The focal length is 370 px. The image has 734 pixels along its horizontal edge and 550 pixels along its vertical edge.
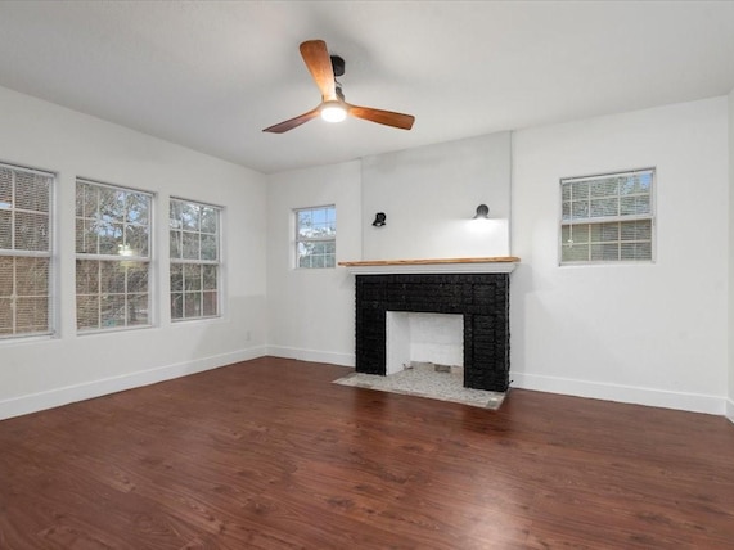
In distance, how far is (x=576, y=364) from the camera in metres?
3.51

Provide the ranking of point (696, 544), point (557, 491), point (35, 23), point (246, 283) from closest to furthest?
point (696, 544) < point (557, 491) < point (35, 23) < point (246, 283)

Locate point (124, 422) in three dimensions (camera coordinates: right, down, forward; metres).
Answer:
(-1.92, 1.17, 2.97)

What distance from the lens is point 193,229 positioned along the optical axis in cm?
470

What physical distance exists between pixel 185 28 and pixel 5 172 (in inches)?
87.1

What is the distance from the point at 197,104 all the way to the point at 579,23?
303 centimetres

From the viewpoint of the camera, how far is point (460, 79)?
2.84 m

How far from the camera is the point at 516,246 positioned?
3822 millimetres

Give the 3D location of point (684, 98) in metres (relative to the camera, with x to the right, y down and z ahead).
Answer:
(2.70, -1.50, 3.04)

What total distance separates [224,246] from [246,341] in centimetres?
137

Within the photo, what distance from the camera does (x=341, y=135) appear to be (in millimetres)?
3985

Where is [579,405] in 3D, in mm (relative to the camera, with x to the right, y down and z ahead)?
(1906, 1171, 3230)

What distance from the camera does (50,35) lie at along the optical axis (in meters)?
2.40

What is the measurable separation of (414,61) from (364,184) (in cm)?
217

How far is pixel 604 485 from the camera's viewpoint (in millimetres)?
1963

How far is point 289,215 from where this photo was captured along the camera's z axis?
540cm

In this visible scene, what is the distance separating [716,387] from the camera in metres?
3.00

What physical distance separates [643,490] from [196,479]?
8.00 ft

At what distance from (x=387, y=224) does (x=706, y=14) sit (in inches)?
124

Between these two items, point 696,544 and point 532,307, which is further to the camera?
point 532,307

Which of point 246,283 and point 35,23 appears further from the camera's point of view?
point 246,283

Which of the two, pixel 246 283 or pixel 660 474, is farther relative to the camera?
pixel 246 283

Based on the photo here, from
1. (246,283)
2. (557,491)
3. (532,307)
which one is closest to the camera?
(557,491)
